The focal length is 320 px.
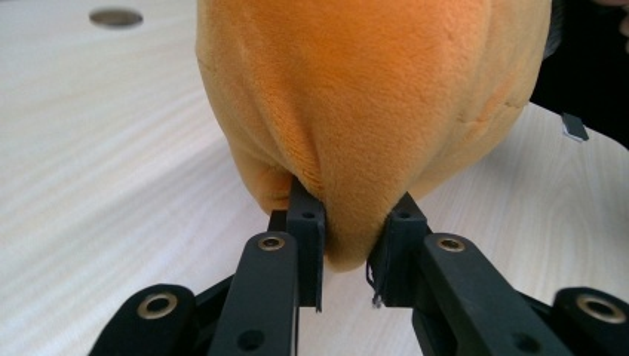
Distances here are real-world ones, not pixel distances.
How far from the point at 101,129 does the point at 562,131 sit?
441 millimetres

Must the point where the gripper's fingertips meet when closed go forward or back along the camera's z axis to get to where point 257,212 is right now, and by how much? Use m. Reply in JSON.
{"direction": "forward", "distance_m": 0.088}

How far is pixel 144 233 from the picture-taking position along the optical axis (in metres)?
0.18

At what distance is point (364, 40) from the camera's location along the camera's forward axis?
0.217 feet

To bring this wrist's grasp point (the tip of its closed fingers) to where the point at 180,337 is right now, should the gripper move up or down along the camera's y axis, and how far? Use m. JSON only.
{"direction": "down", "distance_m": 0.019}

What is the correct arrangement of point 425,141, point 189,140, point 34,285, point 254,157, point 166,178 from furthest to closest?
point 189,140
point 166,178
point 34,285
point 254,157
point 425,141

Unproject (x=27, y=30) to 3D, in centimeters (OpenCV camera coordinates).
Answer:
(-25.8, -13.3, 28.8)

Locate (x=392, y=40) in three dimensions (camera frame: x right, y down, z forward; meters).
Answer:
(0.016, -0.028, 0.066)

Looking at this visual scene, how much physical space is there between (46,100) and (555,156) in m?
0.44

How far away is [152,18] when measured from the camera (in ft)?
1.14

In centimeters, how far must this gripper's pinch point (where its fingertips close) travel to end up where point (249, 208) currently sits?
10.3

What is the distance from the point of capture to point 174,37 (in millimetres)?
330

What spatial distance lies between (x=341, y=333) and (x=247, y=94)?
13.3 centimetres

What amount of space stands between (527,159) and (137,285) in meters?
0.33

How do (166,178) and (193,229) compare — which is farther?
(166,178)

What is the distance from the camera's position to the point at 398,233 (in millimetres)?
76

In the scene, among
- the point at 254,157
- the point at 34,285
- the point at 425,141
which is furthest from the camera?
the point at 34,285

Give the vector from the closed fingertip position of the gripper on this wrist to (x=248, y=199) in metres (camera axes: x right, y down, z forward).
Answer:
(-0.052, 0.006, 0.094)

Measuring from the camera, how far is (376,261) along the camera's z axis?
86 mm

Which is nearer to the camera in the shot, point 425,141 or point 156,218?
point 425,141

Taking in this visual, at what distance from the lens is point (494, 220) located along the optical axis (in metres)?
0.24

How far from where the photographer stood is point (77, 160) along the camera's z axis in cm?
20.2

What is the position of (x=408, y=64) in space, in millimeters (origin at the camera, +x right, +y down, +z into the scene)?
(19, -24, 67)

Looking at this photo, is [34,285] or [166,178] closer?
[34,285]

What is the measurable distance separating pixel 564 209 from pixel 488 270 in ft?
0.86

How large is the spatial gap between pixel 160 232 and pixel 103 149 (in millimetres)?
80

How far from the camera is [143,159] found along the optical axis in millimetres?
212
